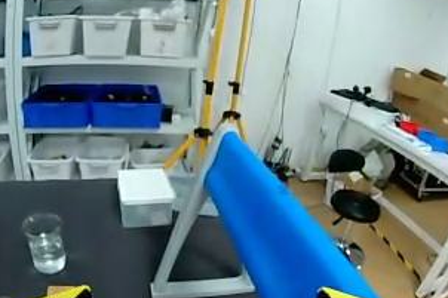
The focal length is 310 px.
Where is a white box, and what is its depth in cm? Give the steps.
Position in the image: (146, 191)
Edges: (118, 200), (173, 196)
Size in the image = √((173 - 118)² + (200 - 196)²) = 55 px
Actual size ≈ 10.6 cm
Distance = focal length × actual size / size in the image = 310 × 10.6 / 55 = 59.7 cm
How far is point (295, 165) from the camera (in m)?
2.963
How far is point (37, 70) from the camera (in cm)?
196.2
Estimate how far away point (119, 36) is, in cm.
151.7
